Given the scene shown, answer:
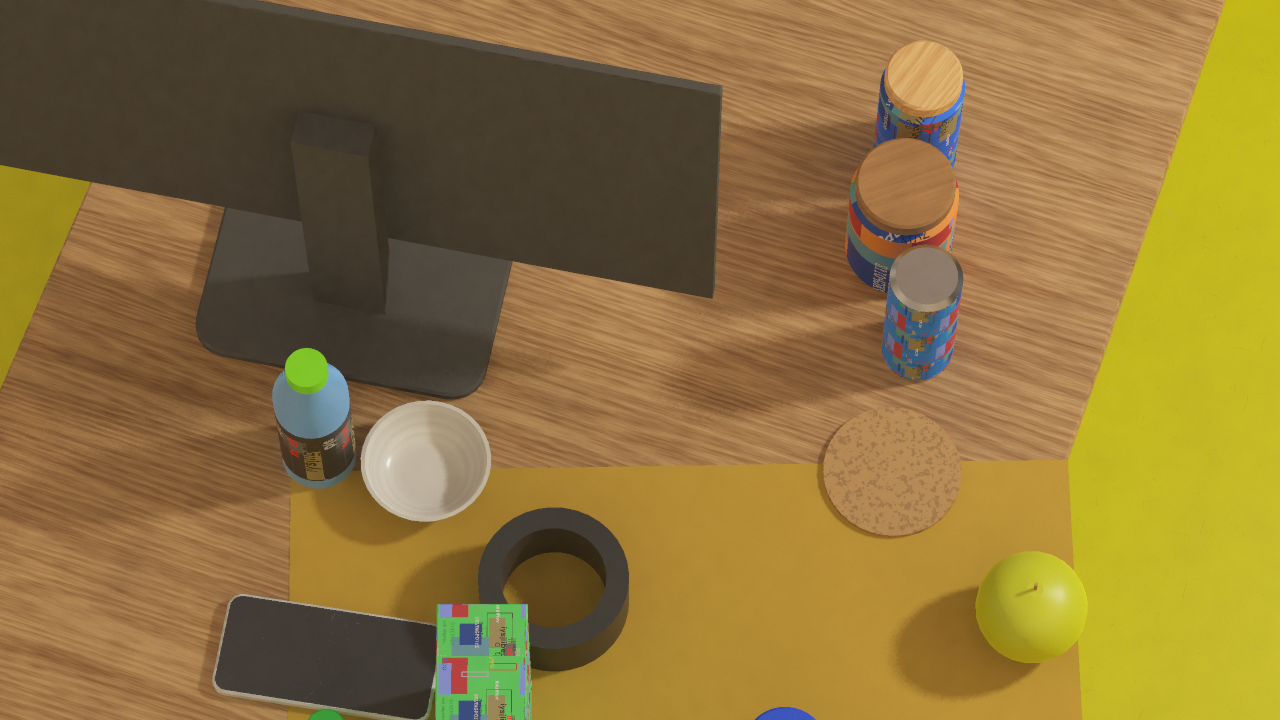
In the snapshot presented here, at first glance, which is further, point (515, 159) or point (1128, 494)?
point (1128, 494)

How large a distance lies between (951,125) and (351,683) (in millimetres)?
600

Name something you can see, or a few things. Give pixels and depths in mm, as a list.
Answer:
- coaster (892, 472): 3644 mm
- bowl (425, 461): 3646 mm

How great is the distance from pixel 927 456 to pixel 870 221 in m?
0.181

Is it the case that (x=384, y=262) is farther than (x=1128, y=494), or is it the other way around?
(x=1128, y=494)

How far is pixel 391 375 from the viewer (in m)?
3.668

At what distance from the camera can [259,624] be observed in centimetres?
359.1

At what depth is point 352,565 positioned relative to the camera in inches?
142.46

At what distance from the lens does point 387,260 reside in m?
3.642

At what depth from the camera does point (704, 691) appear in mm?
3581

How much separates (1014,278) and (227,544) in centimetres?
61.9

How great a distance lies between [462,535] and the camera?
3.628 m

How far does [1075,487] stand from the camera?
4.451 m

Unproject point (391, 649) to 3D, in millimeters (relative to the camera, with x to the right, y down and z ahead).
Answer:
(-179, 209, 3584)

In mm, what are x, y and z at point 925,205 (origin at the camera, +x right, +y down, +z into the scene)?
(207, -112, 3605)

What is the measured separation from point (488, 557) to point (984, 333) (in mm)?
418

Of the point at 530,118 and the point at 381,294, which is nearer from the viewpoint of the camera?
the point at 530,118

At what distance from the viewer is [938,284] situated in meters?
3.562
